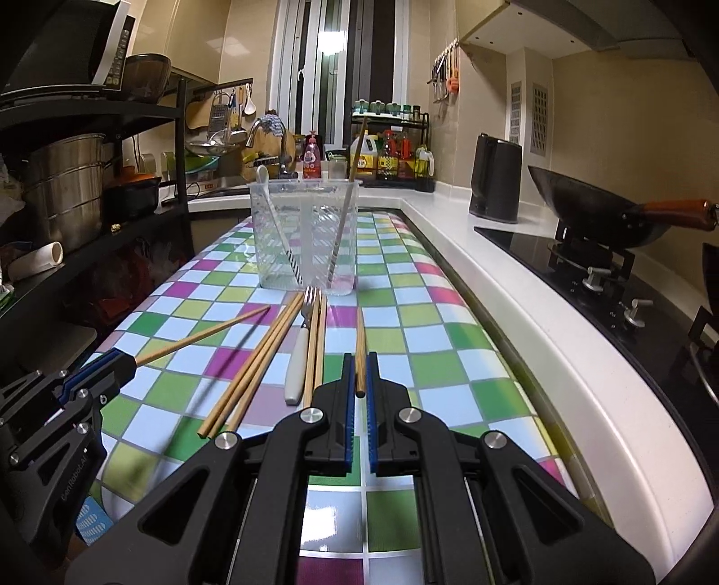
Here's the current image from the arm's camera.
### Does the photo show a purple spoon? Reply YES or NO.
NO

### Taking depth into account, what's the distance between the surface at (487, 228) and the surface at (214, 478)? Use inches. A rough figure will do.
25

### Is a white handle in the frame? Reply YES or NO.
YES

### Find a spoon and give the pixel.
(274, 216)

